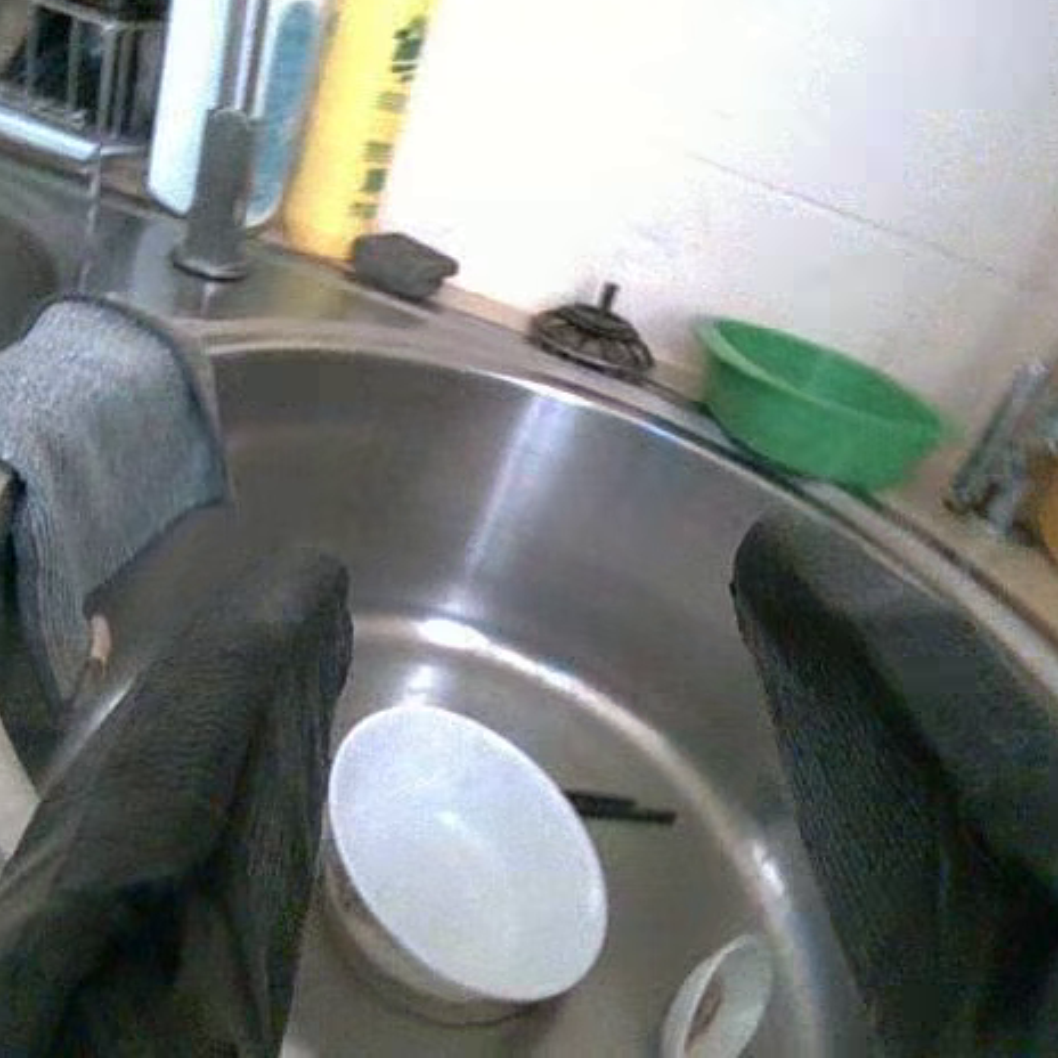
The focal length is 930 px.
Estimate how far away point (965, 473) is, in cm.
49.5
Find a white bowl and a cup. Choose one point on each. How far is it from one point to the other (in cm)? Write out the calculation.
White bowl: pixel (461, 860), depth ≈ 39.9 cm
Cup: pixel (721, 1006), depth ≈ 37.9 cm
Gap in the image plane ≈ 12.0 cm
Depth gap = 39.9 - 37.9 = 2.0 cm
Straight-line distance = √(gap in the image plane² + depth gap²) = √(12.0² + 2.0²) = 12.2 cm
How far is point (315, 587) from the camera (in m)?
0.086
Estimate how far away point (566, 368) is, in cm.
49.6
